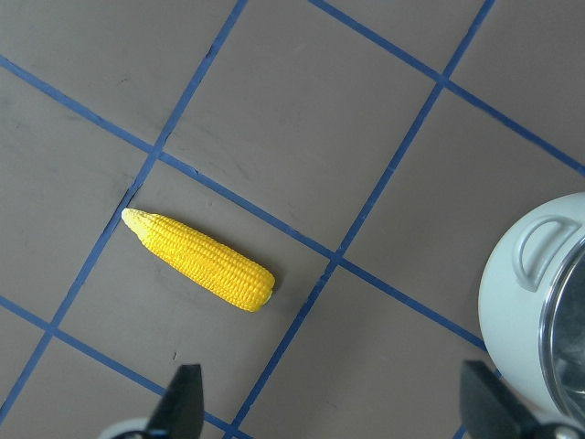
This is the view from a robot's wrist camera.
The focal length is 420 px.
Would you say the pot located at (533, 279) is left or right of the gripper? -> Confirmed: right.
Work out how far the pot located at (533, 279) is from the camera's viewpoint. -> Maybe 381 mm.
